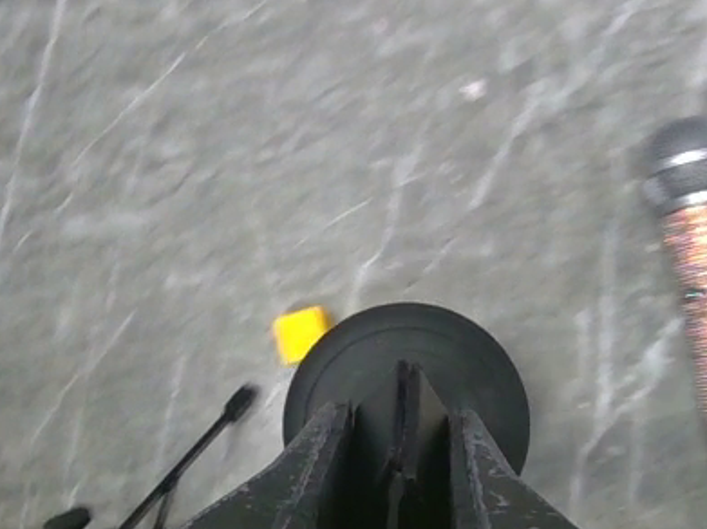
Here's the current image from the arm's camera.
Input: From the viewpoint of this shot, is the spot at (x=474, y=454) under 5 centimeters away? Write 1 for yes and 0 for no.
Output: 0
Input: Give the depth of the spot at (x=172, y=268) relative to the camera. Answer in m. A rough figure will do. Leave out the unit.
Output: 0.47
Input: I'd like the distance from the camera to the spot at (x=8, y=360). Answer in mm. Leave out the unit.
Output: 473
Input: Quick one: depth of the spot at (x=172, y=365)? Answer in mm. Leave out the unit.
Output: 455
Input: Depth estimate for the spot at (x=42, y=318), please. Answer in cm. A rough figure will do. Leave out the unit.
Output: 47
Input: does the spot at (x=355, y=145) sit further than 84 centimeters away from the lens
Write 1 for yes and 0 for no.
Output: 0
